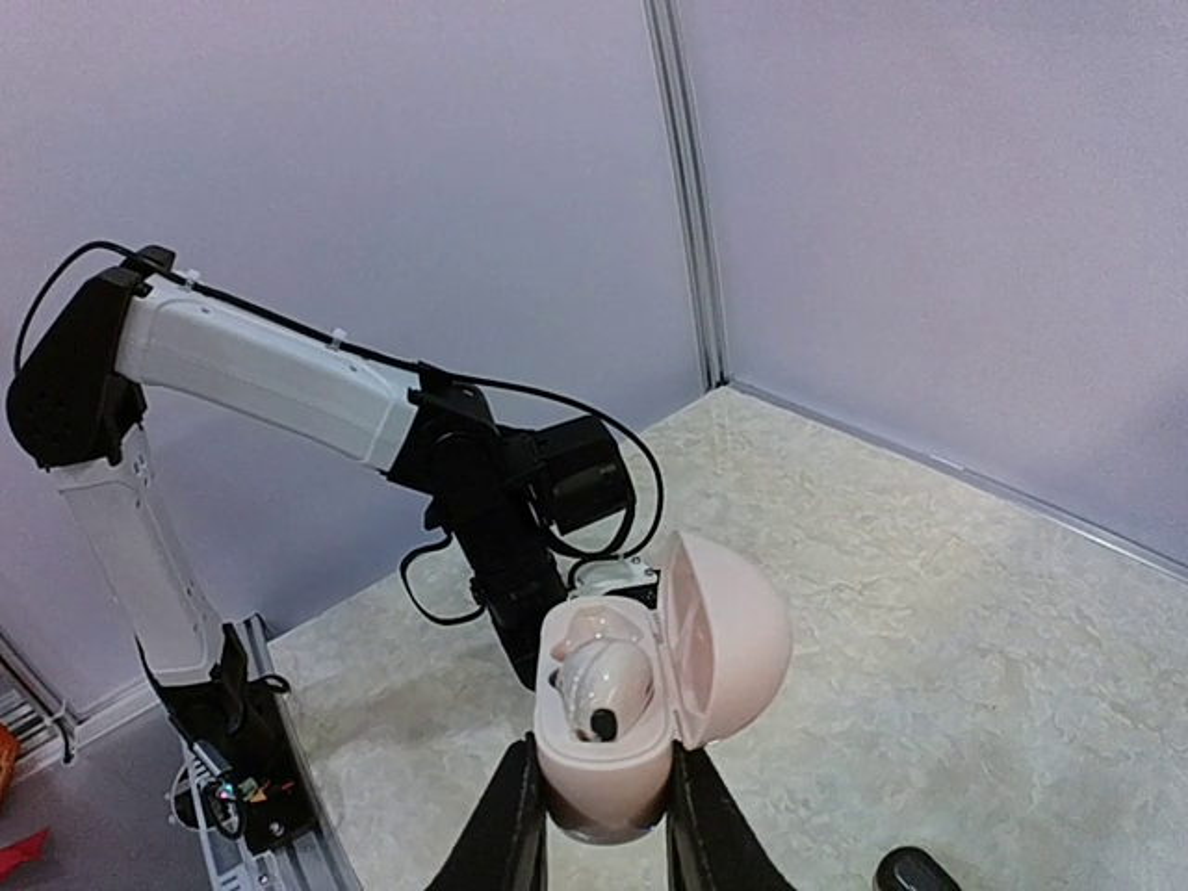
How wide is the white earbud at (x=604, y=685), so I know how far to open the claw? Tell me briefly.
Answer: Around 1.3 cm across.
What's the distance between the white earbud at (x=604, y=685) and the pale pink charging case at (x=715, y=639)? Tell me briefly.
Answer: Straight line: 1.6 cm.
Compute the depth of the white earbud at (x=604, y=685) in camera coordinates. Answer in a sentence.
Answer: The depth is 8.2 cm.
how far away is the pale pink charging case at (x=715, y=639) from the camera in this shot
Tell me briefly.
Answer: About 7.9 cm.
